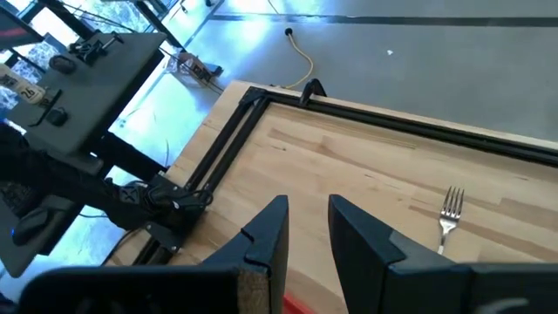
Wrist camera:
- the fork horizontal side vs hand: Right
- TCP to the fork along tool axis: 301mm
